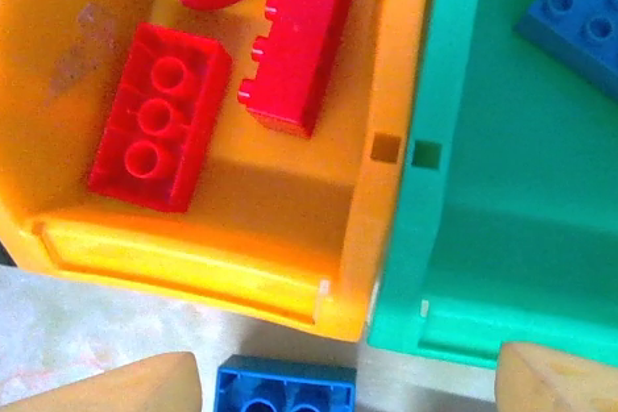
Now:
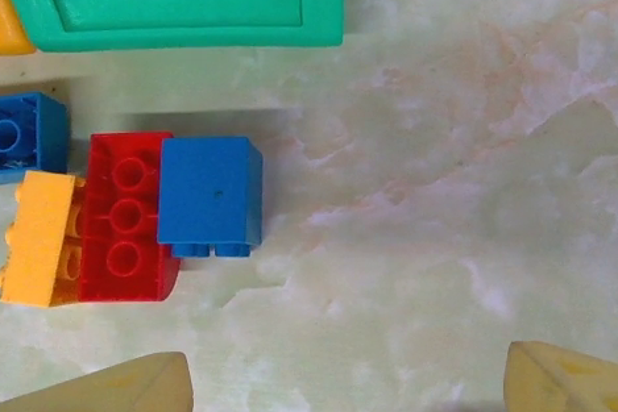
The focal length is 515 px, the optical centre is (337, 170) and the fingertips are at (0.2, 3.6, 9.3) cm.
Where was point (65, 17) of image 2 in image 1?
[423, 334]
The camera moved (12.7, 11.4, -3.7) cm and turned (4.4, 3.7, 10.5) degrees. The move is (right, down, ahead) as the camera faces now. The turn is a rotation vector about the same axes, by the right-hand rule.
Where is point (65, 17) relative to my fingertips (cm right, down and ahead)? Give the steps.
Match in image 1: (423, 334)
Lens distortion: small
Corrected for the turn = (423, 334) rotated by (-4.4, -3.7, -10.5) degrees = (424, 361)
Shift in x = 424 − 65 = 359 px
Pixels from centre = 424 − 337 = 87 px
Depth = (focal length × move right − pixels from centre × move ahead) / shift = (515 × 12.7 − 87 × (-3.7)) / 359 = (6540.5 − (-321.9)) / 359 = 6862.4 / 359 = 19.1 cm
Right of the camera = (x − centre x) × depth / focal length = (65 − 337) × 19.1 / 515 = -10.1 cm
Down from the camera = (y − centre y) × depth / focal length = (17 − 170) × 19.1 / 515 = -5.7 cm
Offset = (right, down, depth) − fingertips = (-10.1, -5.7, 19.1) − (0.2, 3.6, 9.3) = (-10.3, -9.3, 9.8) cm
Would closing now pinch that exact spot? no
